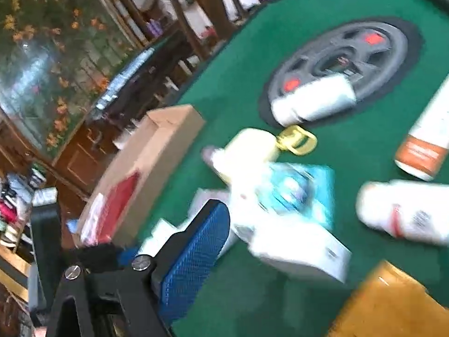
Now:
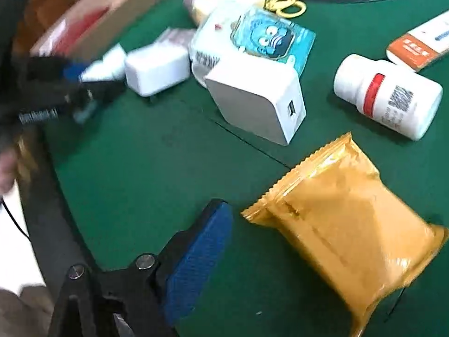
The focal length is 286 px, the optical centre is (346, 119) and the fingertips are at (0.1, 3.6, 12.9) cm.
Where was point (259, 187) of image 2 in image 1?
[325, 321]
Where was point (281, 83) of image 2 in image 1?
[318, 246]
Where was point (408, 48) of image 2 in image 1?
[415, 153]
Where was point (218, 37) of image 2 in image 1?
[248, 206]
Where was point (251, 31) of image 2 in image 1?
[274, 191]
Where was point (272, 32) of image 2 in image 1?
[294, 186]
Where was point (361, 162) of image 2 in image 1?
[403, 280]
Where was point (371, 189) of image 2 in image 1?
[419, 302]
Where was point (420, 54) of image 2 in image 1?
[429, 157]
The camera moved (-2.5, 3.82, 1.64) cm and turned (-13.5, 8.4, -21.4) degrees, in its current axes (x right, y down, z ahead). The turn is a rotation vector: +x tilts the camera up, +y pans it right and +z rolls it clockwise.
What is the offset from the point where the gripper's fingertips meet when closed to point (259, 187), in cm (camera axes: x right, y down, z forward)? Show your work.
In image 1: (325, 321)
Lens distortion: too large to triangulate
Depth ~ 15.2 cm
Right of the camera ~ -4.9 cm
Down from the camera ~ 3.8 cm
Offset = (right, down, depth) - fingertips = (-4.9, 3.8, 15.2) - (0.1, 3.6, 12.9) = (-5.0, 0.2, 2.3) cm
If I closed now, would that point be between the fingertips? no
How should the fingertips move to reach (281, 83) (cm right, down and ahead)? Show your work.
In image 1: (318, 246)
Lens distortion: too large to triangulate
Depth ~ 14.0 cm
Right of the camera = (x - centre x) * depth / focal length = (281 - 346) * 14.0 / 286 = -3.2 cm
Down from the camera = (y - centre y) * depth / focal length = (83 - 119) * 14.0 / 286 = -1.8 cm
Offset = (right, down, depth) - fingertips = (-3.2, -1.8, 14.0) - (0.1, 3.6, 12.9) = (-3.3, -5.4, 1.1) cm
If I closed now, would that point be between the fingertips? no
